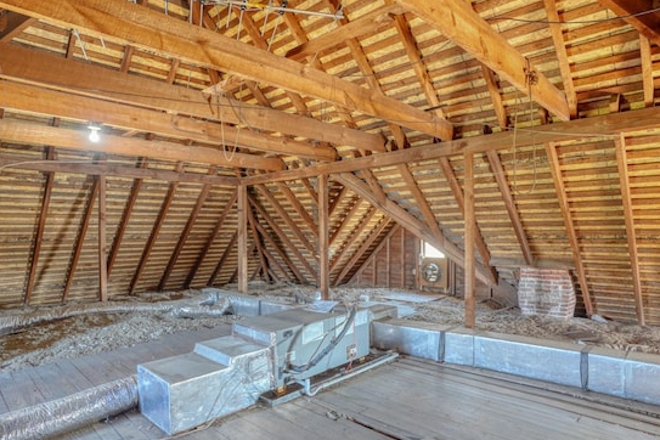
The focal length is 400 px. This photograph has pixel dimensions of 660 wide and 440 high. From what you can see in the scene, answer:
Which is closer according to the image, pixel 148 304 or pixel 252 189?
pixel 148 304

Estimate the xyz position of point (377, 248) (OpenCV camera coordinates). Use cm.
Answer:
(120, 72, 1014)

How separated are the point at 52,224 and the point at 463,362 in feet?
23.2

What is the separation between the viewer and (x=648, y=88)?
366 centimetres

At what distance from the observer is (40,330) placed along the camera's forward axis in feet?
20.6

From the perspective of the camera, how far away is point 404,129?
5.56 m

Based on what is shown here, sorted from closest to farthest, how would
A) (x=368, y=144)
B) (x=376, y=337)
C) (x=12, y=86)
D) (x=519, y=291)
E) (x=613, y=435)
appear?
(x=613, y=435)
(x=12, y=86)
(x=376, y=337)
(x=368, y=144)
(x=519, y=291)

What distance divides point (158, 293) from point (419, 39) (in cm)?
808

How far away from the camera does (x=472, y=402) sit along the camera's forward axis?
3.19 meters

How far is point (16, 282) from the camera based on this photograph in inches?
298

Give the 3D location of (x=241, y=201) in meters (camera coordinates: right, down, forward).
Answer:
(-1.77, -0.37, 8.16)

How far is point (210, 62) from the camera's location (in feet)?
9.03

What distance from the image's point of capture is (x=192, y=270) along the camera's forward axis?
10.0 meters

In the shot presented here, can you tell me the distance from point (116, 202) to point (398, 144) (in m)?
5.28

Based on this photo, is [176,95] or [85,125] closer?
[176,95]

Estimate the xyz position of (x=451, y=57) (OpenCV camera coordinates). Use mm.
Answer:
(1293, -1721, 4257)

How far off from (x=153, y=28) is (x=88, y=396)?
8.30ft

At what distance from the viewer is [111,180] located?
23.5 feet

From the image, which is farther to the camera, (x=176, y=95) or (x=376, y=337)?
(x=376, y=337)

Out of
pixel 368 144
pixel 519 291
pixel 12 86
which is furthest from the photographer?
pixel 519 291

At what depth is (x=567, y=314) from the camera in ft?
20.5

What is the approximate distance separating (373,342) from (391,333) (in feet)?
0.92

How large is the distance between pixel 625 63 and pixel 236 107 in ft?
12.3
